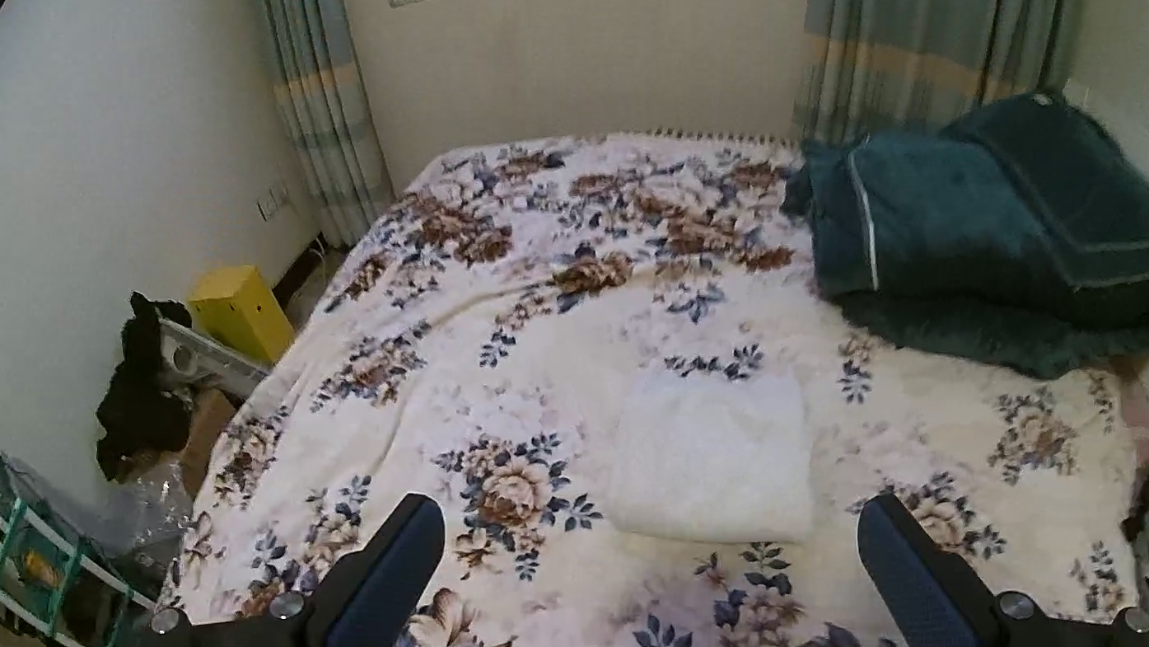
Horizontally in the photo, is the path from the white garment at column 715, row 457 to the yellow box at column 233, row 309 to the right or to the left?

left

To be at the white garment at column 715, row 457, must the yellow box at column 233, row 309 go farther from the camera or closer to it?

closer

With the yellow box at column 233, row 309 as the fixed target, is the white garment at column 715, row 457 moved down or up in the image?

up

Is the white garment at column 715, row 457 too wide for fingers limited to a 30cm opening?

no

